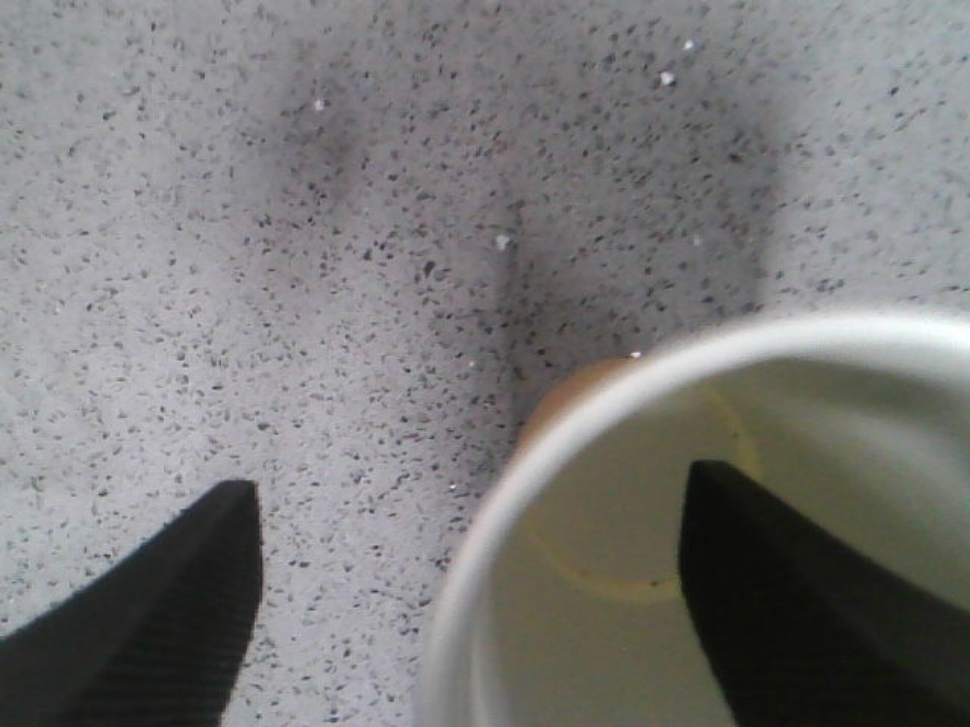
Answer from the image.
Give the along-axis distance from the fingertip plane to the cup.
approximately 2.1 inches
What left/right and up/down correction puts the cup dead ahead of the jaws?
right: 1.0 inches, down: 2.8 inches
